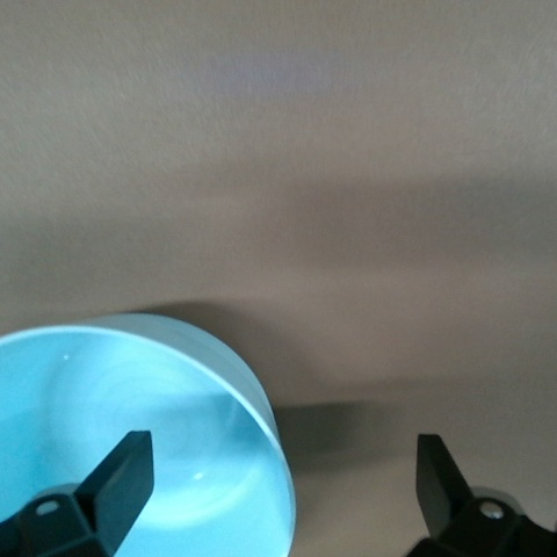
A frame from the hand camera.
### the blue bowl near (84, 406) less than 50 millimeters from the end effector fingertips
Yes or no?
No.

